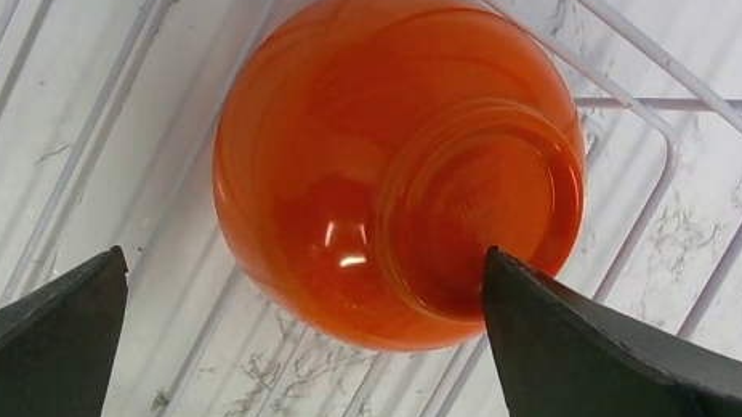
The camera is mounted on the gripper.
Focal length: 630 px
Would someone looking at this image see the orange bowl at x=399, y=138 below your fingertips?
No.

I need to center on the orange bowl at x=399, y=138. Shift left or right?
Right.

